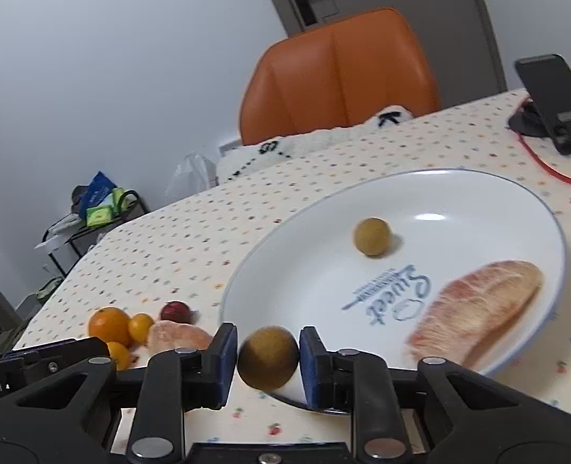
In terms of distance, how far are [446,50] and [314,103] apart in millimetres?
1061

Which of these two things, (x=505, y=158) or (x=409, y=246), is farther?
(x=505, y=158)

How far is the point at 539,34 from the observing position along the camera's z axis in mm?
1053

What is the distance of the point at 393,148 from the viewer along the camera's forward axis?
45.8cm

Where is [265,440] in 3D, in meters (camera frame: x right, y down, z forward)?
(-0.010, 0.110, 0.189)

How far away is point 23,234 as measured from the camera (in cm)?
219.6

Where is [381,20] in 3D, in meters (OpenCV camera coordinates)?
(0.196, -0.426, 0.703)

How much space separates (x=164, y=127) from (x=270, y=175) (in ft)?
4.760

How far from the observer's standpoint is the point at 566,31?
882mm

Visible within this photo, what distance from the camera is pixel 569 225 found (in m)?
0.225

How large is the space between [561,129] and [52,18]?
2.117 meters

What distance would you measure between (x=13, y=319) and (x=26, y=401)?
298.6 cm

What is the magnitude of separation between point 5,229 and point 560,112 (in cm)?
285.7

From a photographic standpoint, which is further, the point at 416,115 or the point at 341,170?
the point at 416,115

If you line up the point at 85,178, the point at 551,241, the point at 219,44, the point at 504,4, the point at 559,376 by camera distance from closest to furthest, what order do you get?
the point at 559,376 → the point at 551,241 → the point at 504,4 → the point at 219,44 → the point at 85,178

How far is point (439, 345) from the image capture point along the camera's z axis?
16.8 centimetres

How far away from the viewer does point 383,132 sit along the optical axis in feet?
1.705

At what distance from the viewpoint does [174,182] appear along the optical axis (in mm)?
1658

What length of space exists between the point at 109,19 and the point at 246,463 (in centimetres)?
199.0

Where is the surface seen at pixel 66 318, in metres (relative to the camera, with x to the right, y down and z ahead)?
(-0.257, 0.102, 0.408)

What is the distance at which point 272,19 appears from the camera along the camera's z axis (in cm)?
153.2

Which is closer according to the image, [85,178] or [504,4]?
[504,4]

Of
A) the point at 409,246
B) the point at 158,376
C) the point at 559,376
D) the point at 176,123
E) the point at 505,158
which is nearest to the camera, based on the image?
the point at 158,376
